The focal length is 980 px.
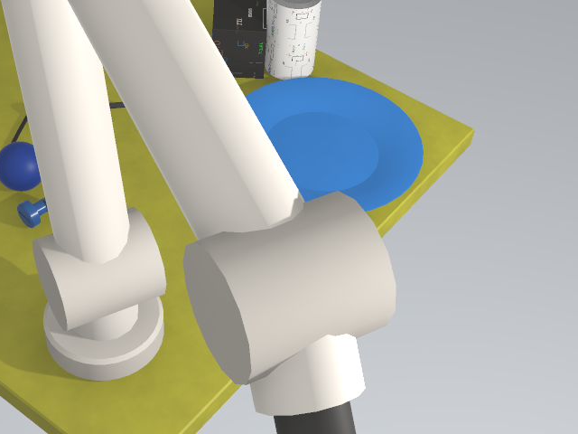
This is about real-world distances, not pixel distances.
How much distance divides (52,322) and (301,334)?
46.7 cm

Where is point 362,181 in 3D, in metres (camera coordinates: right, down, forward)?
(0.088, -0.042, 1.172)

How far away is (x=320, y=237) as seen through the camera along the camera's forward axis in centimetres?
56.8

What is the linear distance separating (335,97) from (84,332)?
1.602ft

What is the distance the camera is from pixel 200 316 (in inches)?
24.01

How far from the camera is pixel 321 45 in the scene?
287.0 cm

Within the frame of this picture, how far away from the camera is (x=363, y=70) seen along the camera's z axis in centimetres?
280.6

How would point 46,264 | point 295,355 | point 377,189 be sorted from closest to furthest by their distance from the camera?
point 295,355
point 46,264
point 377,189

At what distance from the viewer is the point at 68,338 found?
94.7 cm

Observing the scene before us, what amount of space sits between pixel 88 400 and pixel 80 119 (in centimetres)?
29.4

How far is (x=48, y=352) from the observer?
97.6 centimetres

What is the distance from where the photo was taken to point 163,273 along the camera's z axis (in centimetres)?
90.6

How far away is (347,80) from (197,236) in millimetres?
742

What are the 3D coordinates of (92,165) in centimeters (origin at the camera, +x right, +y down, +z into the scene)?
(-16.6, -4.4, 82.5)

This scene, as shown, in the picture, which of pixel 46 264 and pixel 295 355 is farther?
pixel 46 264

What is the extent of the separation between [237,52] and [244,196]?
716 mm

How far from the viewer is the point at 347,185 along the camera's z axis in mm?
1164

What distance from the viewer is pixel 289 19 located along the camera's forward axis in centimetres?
121.9

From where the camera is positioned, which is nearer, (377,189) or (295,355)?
(295,355)

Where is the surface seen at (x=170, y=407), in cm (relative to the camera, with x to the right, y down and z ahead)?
(-11.4, 18.3, 94.4)

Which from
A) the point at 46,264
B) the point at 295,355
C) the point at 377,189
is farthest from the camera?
the point at 377,189

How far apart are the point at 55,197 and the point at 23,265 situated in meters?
0.23
